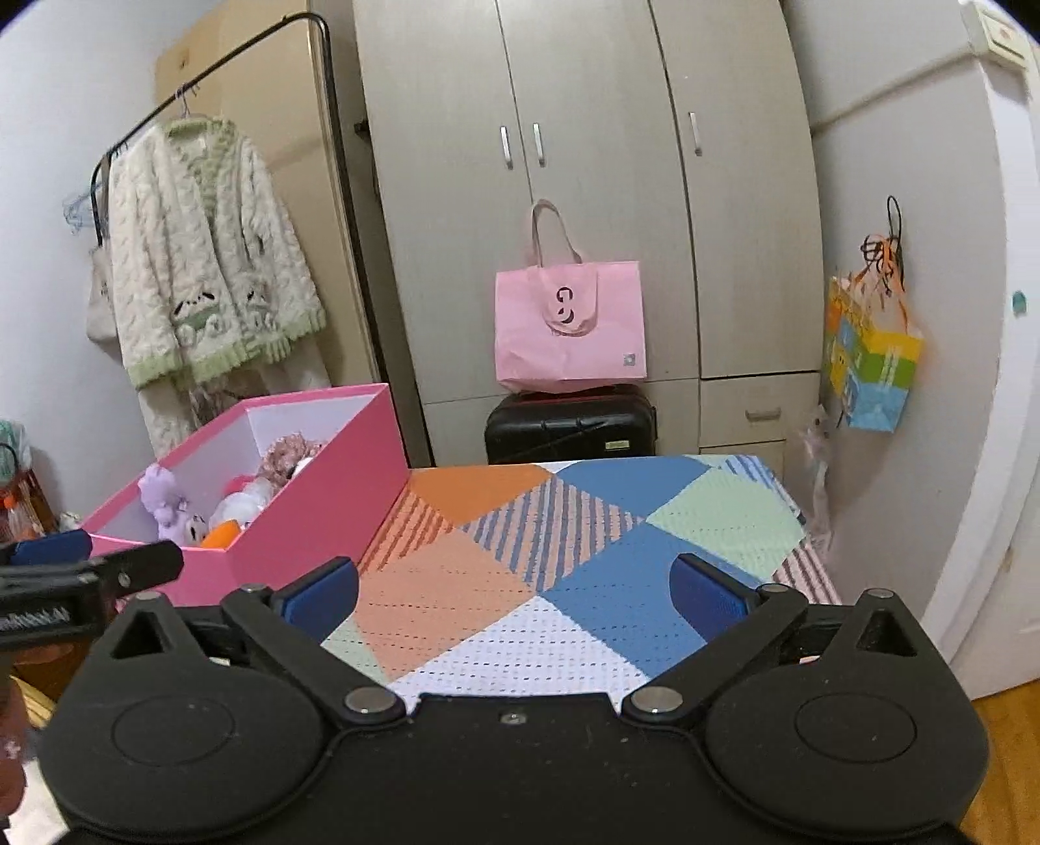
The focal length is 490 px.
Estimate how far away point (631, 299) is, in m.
0.95
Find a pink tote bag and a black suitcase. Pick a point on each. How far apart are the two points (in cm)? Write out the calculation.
Pink tote bag: pixel (569, 324), depth ≈ 98.6 cm
Black suitcase: pixel (604, 420), depth ≈ 96.0 cm
Offset in the image plane ≈ 21.5 cm
Depth offset = 98.6 - 96.0 = 2.6 cm
Distance = sqrt(offset in the image plane^2 + depth offset^2) = sqrt(21.5^2 + 2.6^2) = 21.7 cm
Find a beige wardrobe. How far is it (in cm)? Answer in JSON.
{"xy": [268, 89], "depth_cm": 97.8}
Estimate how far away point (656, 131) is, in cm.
87.6
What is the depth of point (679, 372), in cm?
112.0
